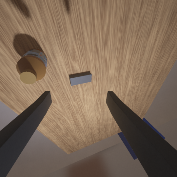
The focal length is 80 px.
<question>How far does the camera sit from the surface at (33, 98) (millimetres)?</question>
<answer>343</answer>
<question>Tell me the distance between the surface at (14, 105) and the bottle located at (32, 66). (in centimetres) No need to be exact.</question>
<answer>29</answer>
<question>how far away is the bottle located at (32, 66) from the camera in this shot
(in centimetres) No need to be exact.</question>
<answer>17</answer>
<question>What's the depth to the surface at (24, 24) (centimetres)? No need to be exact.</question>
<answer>20</answer>
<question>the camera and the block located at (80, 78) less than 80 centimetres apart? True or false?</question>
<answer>true</answer>
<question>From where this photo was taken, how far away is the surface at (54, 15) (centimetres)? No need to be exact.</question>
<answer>22</answer>
